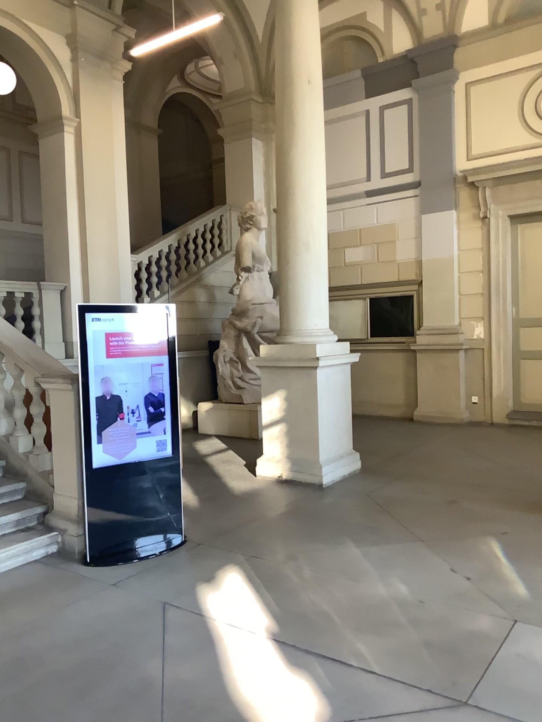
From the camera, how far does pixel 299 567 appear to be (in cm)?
393

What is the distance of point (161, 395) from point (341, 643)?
229cm

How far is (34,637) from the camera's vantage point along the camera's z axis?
123 inches

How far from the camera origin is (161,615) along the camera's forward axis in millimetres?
3324

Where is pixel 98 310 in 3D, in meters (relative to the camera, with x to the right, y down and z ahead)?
(-1.24, -0.31, 4.34)

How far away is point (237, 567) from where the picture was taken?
396cm

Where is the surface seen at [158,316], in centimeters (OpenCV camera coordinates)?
(-86, -29, 459)

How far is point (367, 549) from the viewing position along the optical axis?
4191mm

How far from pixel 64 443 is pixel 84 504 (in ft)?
1.68

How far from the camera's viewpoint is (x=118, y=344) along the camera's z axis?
438 cm

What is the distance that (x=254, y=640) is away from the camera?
3.03m

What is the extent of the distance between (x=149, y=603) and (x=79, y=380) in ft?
5.61

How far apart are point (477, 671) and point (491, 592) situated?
0.83 meters

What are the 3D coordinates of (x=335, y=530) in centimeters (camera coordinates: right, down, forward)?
(51, 137, 464)

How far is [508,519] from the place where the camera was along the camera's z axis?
15.4ft

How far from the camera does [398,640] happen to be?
2982 millimetres
